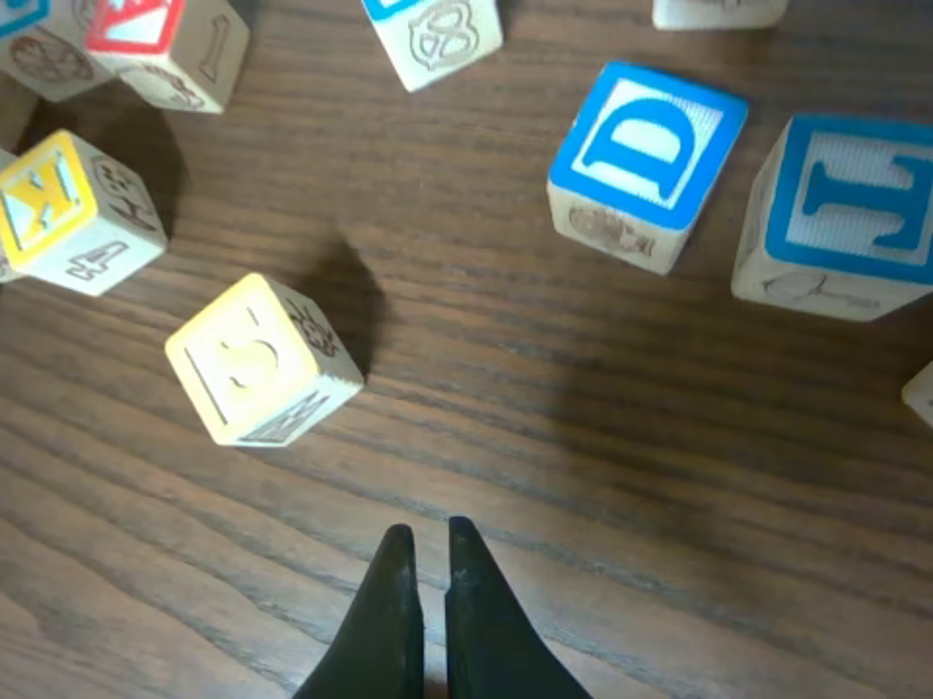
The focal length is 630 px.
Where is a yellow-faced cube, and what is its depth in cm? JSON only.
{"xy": [261, 362], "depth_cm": 14.3}
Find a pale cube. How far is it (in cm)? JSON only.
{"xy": [656, 129], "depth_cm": 12.7}
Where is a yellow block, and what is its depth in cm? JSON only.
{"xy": [41, 197], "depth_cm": 16.9}
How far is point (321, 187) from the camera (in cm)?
18.1
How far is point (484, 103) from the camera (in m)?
0.172
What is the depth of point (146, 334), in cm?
18.9
